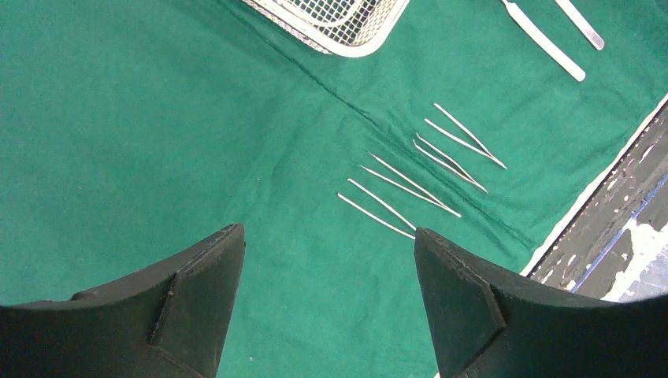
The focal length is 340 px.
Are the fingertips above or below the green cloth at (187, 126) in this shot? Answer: below
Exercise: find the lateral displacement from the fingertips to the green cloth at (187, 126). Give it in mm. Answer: left: 114 millimetres
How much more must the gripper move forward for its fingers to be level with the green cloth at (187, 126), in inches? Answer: 5.2 inches
